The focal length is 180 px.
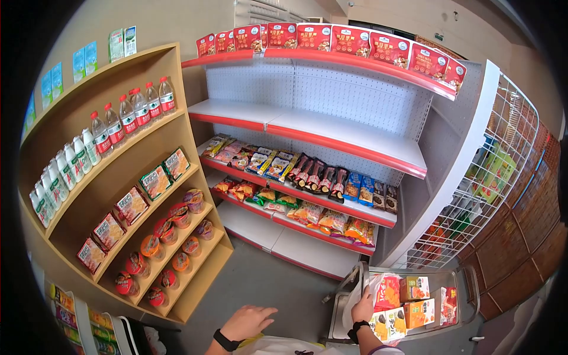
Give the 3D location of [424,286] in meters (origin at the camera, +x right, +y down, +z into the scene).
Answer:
(0.647, 0.526, 0.629)

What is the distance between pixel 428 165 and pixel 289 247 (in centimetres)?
118.2

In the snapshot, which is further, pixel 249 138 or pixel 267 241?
pixel 267 241

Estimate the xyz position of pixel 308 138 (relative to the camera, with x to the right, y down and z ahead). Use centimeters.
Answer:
(5.0, -17.6, 72.0)

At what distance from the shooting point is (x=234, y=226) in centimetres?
157.2

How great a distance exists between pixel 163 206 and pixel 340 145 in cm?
129.3

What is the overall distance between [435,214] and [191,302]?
6.037ft

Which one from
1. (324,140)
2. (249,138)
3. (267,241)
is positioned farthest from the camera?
(267,241)

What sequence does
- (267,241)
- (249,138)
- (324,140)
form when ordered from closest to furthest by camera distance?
1. (324,140)
2. (249,138)
3. (267,241)

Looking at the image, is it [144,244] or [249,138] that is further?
[249,138]

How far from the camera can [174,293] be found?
89.5cm

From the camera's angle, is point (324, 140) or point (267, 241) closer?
point (324, 140)

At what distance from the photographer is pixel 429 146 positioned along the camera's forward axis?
2.692 feet

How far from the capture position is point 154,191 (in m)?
0.663

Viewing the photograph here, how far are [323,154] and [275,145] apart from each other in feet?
1.118

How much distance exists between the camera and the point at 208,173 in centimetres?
166.4

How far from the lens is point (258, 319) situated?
1.090 feet

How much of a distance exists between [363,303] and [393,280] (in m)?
0.241

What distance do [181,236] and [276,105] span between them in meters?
0.998

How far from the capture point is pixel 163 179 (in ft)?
2.276

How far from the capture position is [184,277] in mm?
1001

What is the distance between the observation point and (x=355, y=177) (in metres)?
1.003

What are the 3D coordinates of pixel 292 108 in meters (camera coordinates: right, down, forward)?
(-0.023, -0.438, 1.018)
